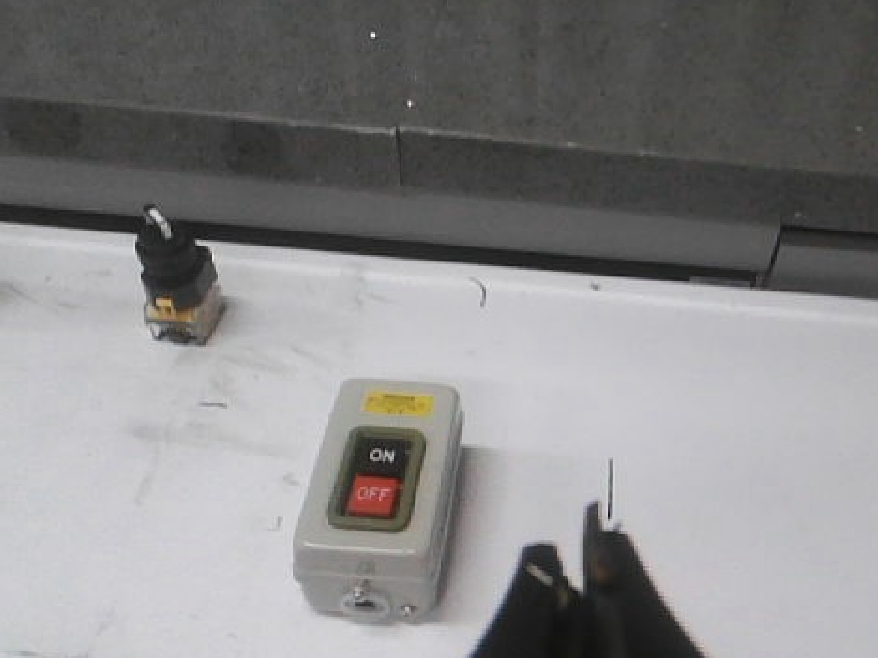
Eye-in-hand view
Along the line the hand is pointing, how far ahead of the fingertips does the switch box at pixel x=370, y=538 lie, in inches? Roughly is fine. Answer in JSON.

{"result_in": 9}

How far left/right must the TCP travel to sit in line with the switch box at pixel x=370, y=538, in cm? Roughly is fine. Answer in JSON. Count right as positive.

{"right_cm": -8}

